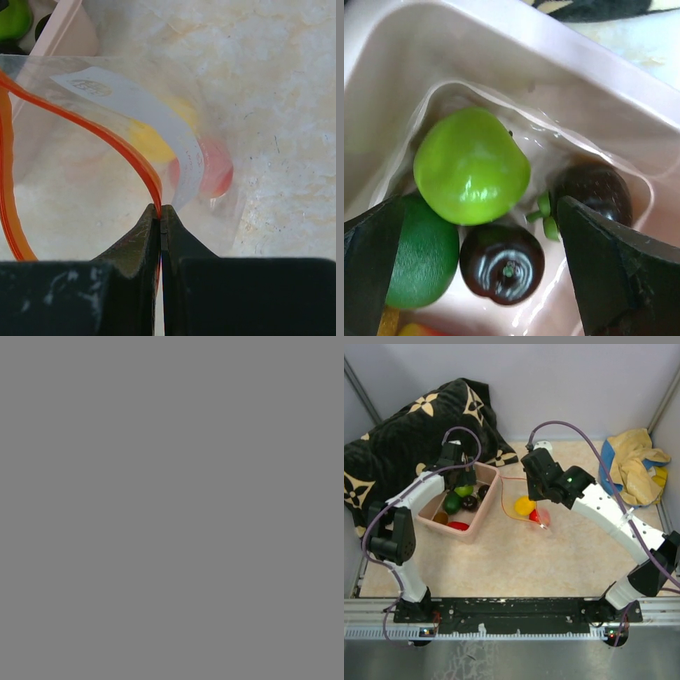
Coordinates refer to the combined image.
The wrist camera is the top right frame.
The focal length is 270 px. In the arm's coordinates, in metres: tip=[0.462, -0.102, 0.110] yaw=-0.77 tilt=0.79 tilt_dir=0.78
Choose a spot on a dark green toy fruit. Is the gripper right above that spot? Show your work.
Dark green toy fruit: pixel (424, 262)
Going straight down, the gripper lands at: (481, 197)
Offset right in the image ≈ -0.039 m
Offset up in the image ≈ -0.046 m
Image right, in the arm's axes = (cos(yaw), sin(yaw)) = (cos(-0.77), sin(-0.77)) = (0.718, -0.696)
Image up, in the arm's axes = (-sin(yaw), cos(yaw)) = (0.696, 0.718)
Move = offset right × image right + offset up × image up = -0.039 × (0.718, -0.696) + (-0.046) × (0.696, 0.718) = (-0.060, -0.006) m
New position = tip + move = (0.462, -0.102) + (-0.060, -0.006) = (0.402, -0.108) m
Length of the move = √((-0.060)² + (-0.006)²) = 0.060 m
Lined up (within 0.02 m)? 0.060 ≥ 0.02, so no
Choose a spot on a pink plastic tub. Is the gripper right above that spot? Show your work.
Pink plastic tub: pixel (357, 105)
Going straight down, the gripper lands at: (481, 197)
Offset right in the image ≈ -0.047 m
Offset up in the image ≈ 0.047 m
Image right, in the arm's axes = (cos(yaw), sin(yaw)) = (cos(-0.77), sin(-0.77)) = (0.718, -0.696)
Image up, in the arm's axes = (-sin(yaw), cos(yaw)) = (0.696, 0.718)
Move = offset right × image right + offset up × image up = -0.047 × (0.718, -0.696) + 0.047 × (0.696, 0.718) = (-0.001, 0.066) m
New position = tip + move = (0.462, -0.102) + (-0.001, 0.066) = (0.461, -0.036) m
Length of the move = √((-0.001)² + 0.066²) = 0.066 m
Lined up (within 0.02 m)? 0.066 ≥ 0.02, so no
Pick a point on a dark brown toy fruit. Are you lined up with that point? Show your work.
Dark brown toy fruit: pixel (504, 262)
Going straight down, the gripper lands at: (481, 197)
Offset right in the image ≈ 0.016 m
Offset up in the image ≈ -0.048 m
Image right, in the arm's axes = (cos(yaw), sin(yaw)) = (cos(-0.77), sin(-0.77)) = (0.718, -0.696)
Image up, in the arm's axes = (-sin(yaw), cos(yaw)) = (0.696, 0.718)
Move = offset right × image right + offset up × image up = 0.016 × (0.718, -0.696) + (-0.048) × (0.696, 0.718) = (-0.022, -0.046) m
New position = tip + move = (0.462, -0.102) + (-0.022, -0.046) = (0.440, -0.148) m
Length of the move = √((-0.022)² + (-0.046)²) = 0.051 m
Lined up (within 0.02 m)? 0.051 ≥ 0.02, so no
